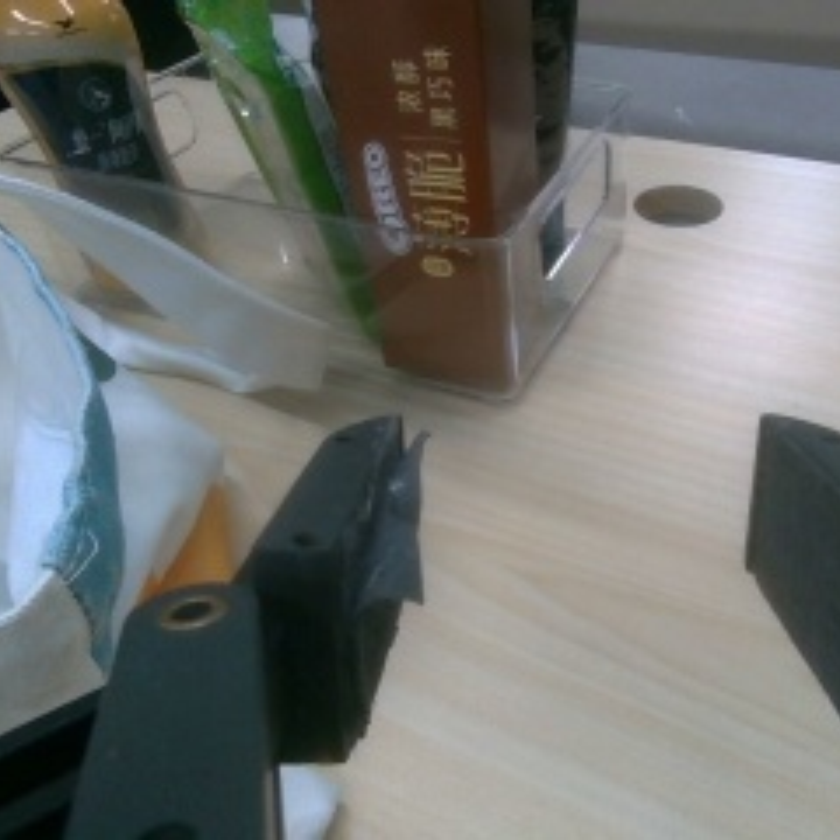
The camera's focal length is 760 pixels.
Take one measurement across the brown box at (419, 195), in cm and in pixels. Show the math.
Physical span: about 6.5 cm
Edge pixels: (351, 198), (533, 191)
Span in the image = sqrt((533 - 351)^2 + (198 - 191)^2) = 182 px
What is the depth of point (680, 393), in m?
0.312
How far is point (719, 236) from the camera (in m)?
0.399
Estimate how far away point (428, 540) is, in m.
0.266
